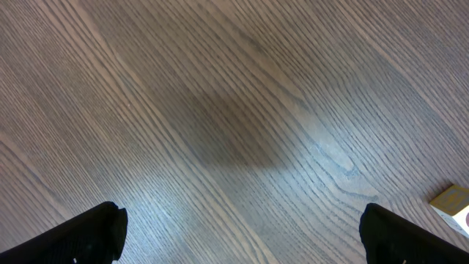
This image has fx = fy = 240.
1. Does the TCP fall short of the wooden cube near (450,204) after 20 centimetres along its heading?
No
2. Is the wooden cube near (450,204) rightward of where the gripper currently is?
Yes
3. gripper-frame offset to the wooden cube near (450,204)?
19.2 centimetres right; 7.8 centimetres down; 9.0 centimetres forward
